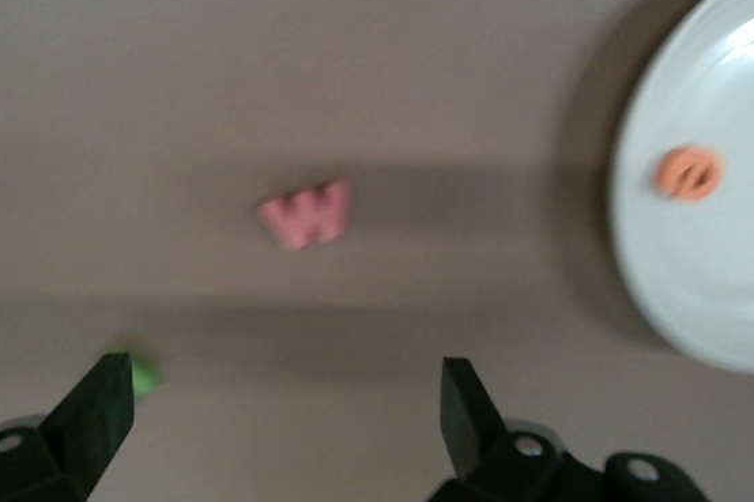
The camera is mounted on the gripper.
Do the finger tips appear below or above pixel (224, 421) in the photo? In the photo, the finger tips are above pixel (224, 421).
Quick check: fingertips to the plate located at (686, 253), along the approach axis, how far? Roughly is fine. It's 0.08m.
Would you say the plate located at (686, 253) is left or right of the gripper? It's right for the plate located at (686, 253).
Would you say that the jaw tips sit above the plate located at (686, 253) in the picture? No.
